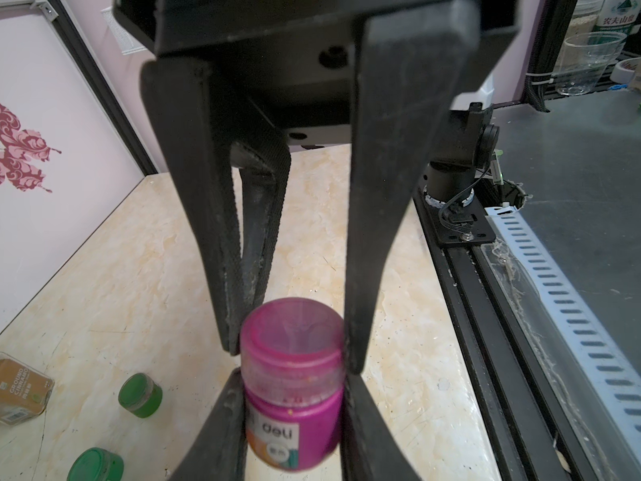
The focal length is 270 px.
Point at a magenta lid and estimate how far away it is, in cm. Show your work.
Location: (292, 333)
Edges: (241, 353), (341, 351)
Size in pixels = √((341 - 241)² + (353 - 351)²) = 100 px
Actual size ≈ 2.9 cm
Depth = focal length · actual size / size in pixels = 270 · 2.9 / 100 = 7.8 cm
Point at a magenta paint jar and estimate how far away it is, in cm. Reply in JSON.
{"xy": [292, 369], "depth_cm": 7.0}
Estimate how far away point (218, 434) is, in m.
0.07
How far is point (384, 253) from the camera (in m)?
0.07
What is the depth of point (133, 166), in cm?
81.2
